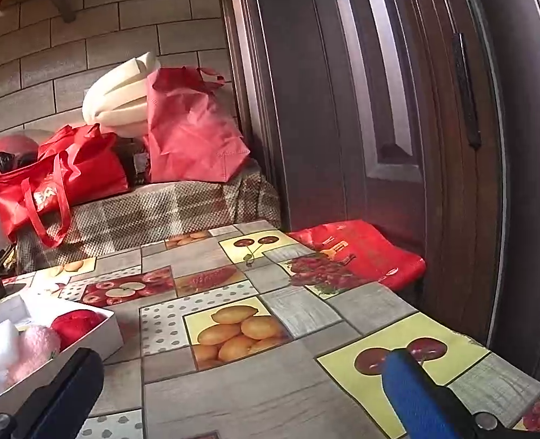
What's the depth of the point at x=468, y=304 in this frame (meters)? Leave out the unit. 0.383
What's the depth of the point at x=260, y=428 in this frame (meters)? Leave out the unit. 0.204
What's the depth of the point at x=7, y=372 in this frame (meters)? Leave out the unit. 0.215
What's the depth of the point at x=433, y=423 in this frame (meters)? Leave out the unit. 0.068
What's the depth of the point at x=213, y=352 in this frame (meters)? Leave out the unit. 0.310
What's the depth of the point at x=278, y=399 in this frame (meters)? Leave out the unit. 0.234
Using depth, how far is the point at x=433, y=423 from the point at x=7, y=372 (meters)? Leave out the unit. 0.337
